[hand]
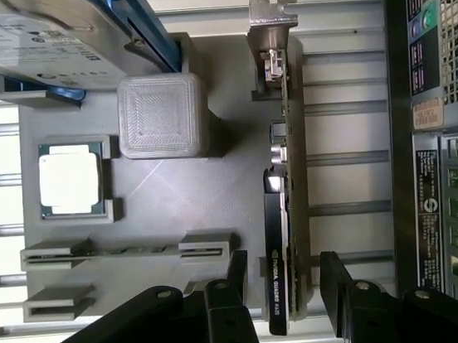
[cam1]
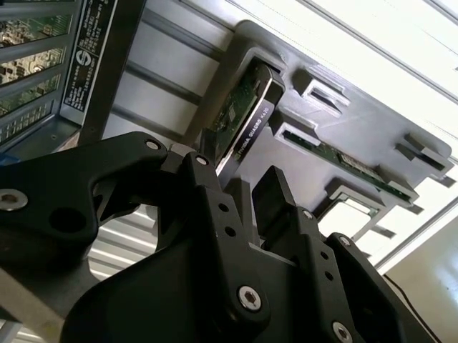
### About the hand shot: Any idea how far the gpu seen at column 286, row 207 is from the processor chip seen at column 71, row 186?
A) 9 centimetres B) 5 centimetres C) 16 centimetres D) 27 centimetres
C) 16 centimetres

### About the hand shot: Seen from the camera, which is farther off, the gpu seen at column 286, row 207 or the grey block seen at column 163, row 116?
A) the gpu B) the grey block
A) the gpu

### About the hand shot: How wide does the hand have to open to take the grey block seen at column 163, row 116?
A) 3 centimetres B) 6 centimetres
A) 3 centimetres

